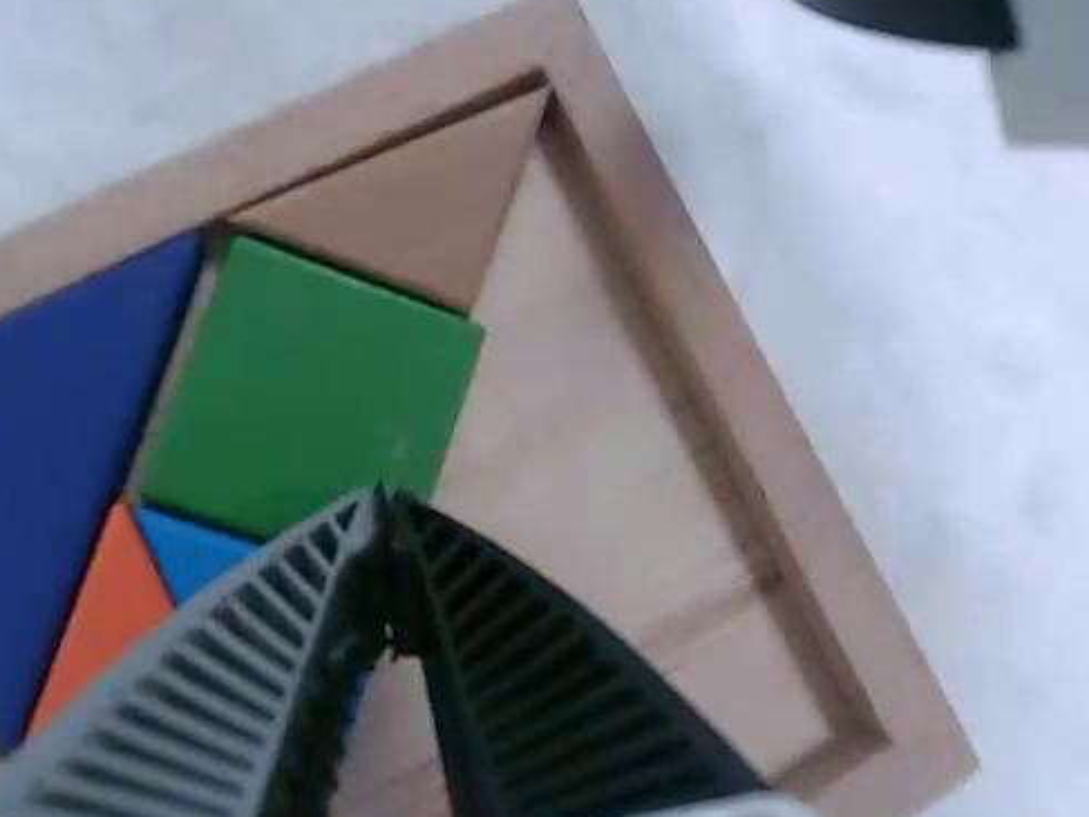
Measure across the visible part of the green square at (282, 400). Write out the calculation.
Physical size ≈ 3.6 cm
Opposite edges: (184, 364), (440, 458)
Size in pixels = √((440 - 184)² + (458 - 364)²) = 273 px
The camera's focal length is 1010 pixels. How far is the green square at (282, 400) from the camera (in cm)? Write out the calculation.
Distance = focal length · physical size / size in pixels = 1010 · 3.6 / 273 = 13.3 cm
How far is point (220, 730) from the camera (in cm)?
8.8
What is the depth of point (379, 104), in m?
0.144
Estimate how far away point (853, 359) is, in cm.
15.3
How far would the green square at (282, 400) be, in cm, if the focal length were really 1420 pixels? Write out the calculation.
Distance = focal length · physical size / size in pixels = 1420 · 3.6 / 273 = 18.7 cm
